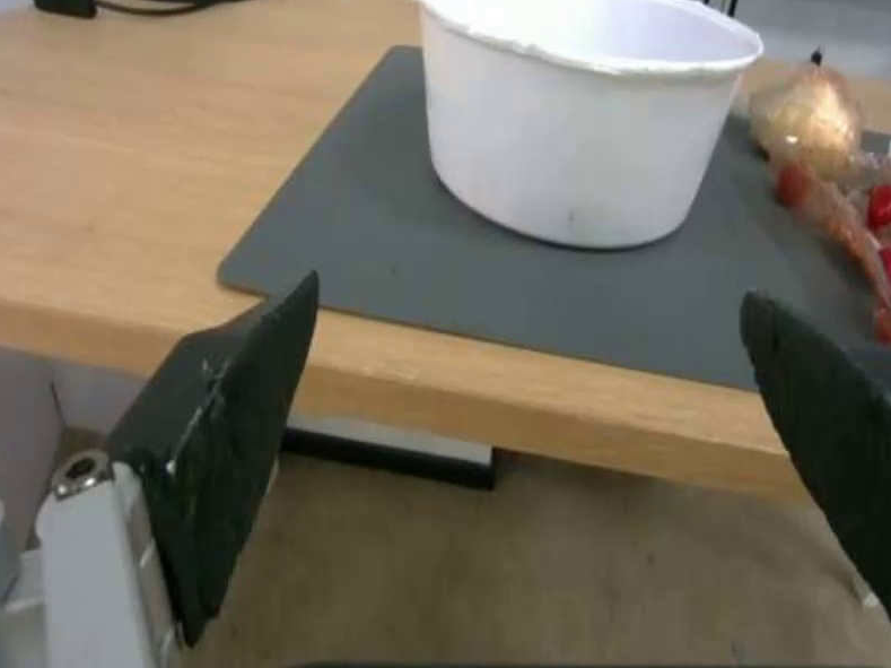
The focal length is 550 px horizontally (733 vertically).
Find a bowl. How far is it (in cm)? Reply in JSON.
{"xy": [576, 137], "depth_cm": 29.3}
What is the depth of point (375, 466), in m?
1.213
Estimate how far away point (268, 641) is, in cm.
94.8
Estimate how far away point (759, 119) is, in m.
0.472
